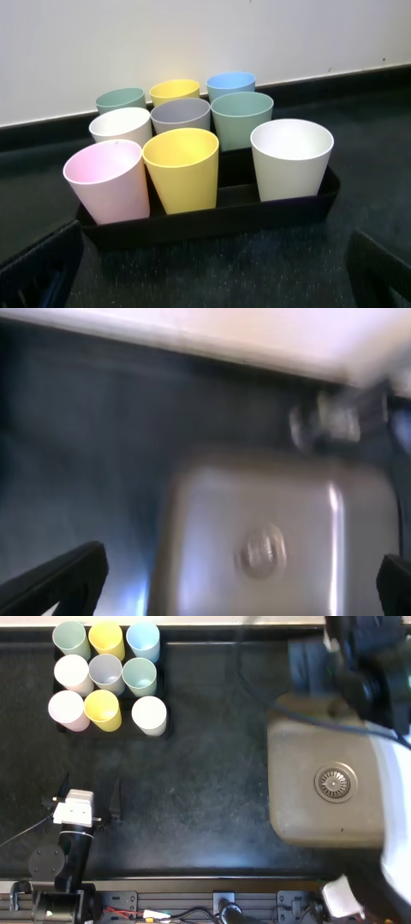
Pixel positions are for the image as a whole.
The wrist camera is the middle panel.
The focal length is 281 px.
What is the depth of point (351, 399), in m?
0.438
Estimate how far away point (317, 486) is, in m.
0.485
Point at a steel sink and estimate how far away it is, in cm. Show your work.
Pixel: (268, 548)
Opposite edges: (163, 534), (397, 534)
Size in the image = 397 - 163 = 234 px
Real size ~ 40.7 cm
Distance from the camera = focal length * real size / size in the image = 281 * 40.7 / 234 = 48.9 cm
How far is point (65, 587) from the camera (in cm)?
7.5
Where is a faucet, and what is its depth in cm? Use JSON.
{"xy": [337, 419], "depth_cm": 43.9}
